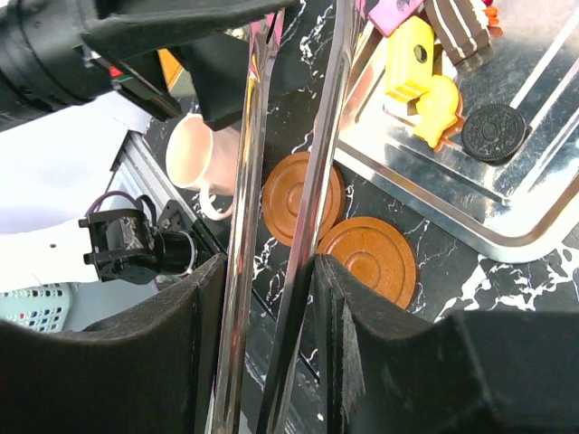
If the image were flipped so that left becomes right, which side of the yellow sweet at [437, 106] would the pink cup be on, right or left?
right
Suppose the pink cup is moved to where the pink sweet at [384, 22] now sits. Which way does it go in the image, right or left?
right
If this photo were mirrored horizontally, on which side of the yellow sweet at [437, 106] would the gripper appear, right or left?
right
